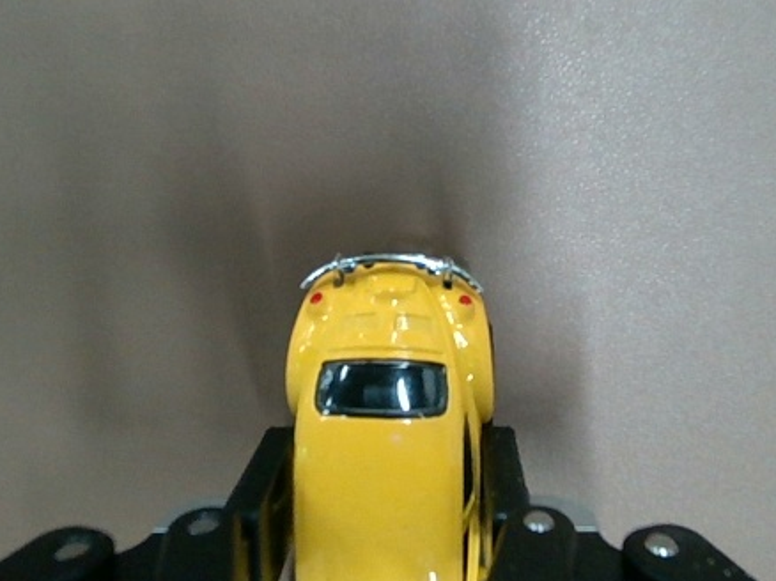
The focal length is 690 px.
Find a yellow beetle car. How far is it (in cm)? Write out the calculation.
Position in the image: (392, 395)
Endpoints: (294, 437), (479, 437)
Apparent span = 479 - 294 = 185 px
True span ≈ 3.7 cm
Distance from the camera = focal length · true span / apparent span = 690 · 3.7 / 185 = 13.8 cm
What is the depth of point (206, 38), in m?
0.16
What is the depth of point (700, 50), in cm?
15.4
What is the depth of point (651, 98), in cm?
15.6
